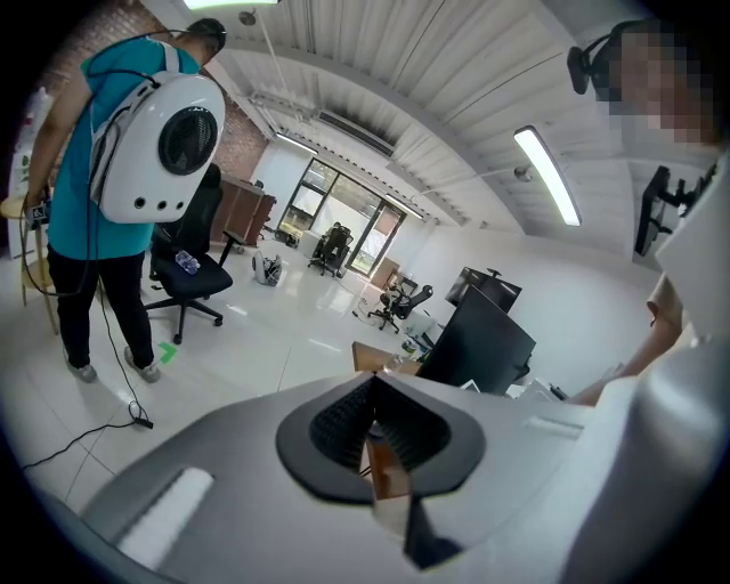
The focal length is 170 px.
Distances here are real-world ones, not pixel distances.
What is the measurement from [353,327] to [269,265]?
1409 millimetres

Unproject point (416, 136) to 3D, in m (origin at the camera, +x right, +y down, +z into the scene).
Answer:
(0.706, -2.261, 1.996)

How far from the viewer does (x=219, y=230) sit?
6.092 ft

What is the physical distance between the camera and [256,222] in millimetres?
2290

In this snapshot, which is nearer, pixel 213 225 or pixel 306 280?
pixel 213 225

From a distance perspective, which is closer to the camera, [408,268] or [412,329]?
[412,329]

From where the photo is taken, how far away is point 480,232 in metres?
3.30

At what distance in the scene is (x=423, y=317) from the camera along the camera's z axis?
10.853 ft

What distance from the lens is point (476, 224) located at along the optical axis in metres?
3.50

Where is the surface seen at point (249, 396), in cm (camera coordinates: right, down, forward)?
(-75.5, 67.5, 85.9)

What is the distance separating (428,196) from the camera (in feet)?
11.64

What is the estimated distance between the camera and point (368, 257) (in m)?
5.60

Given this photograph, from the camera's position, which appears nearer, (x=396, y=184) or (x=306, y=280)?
(x=306, y=280)

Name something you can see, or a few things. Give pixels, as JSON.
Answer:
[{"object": "long strip light", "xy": [545, 171]}, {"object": "ribbed white ceiling", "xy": [375, 57]}]

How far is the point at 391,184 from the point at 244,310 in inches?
186.52

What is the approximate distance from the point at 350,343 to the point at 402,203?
151.70 inches

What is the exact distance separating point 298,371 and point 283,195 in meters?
5.20

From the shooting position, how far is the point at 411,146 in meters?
2.33
